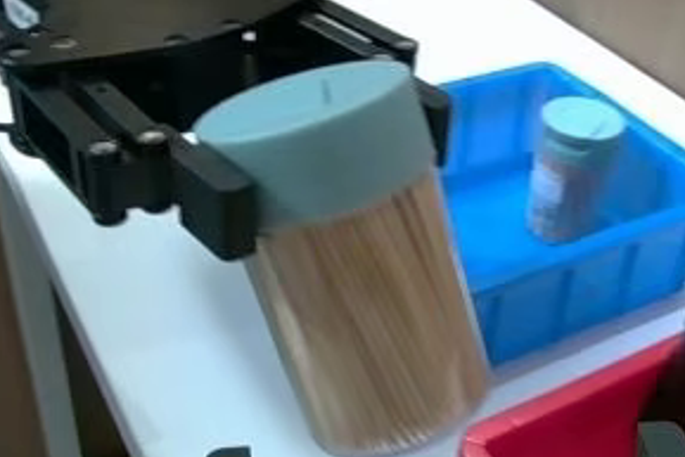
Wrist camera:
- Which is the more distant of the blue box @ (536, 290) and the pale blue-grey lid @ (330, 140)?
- Looks like the blue box.
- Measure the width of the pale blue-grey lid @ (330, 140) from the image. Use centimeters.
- Around 3.8cm, I'd say.
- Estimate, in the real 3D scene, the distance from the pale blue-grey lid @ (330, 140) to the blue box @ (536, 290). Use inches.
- They're about 12.1in apart.
